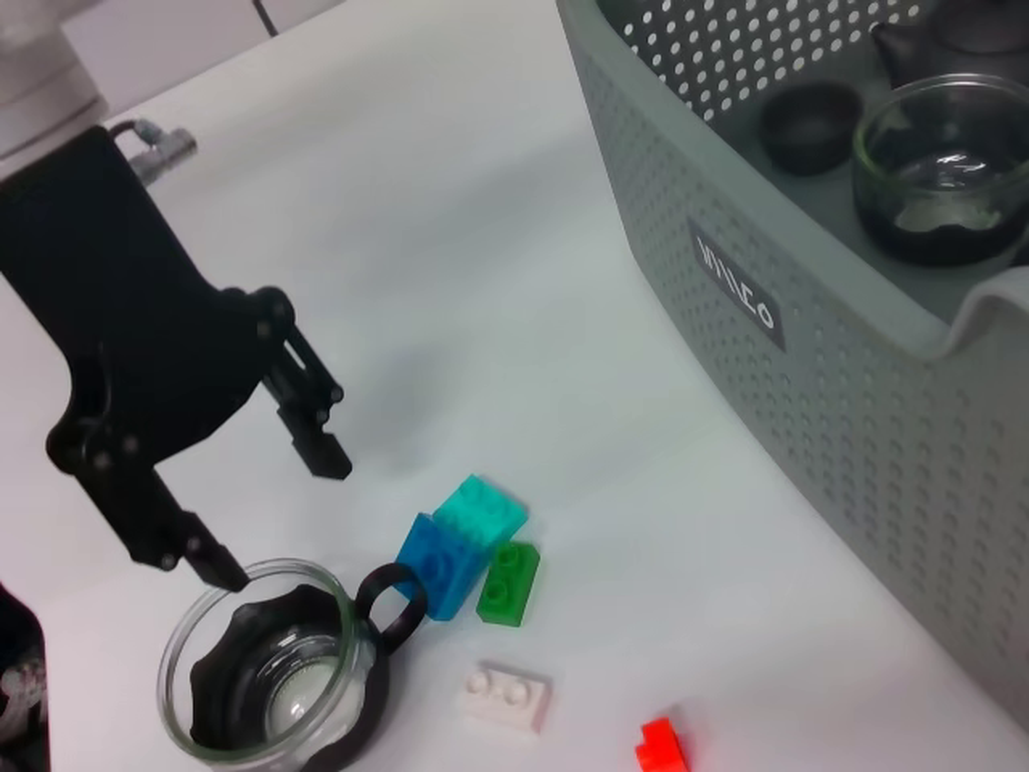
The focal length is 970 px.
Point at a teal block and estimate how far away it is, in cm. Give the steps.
Pixel: (476, 510)
Endpoints: (451, 495), (514, 534)
Size in the image = sqrt((514 - 451)^2 + (534 - 495)^2) = 74 px
True size ≈ 3.2 cm
Distance = focal length * true size / size in the image = 970 * 3.2 / 74 = 41.9 cm
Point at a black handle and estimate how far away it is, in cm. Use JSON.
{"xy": [391, 574], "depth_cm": 36.1}
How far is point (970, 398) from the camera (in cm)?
20.8
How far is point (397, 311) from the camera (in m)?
0.506
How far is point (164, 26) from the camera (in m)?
0.706
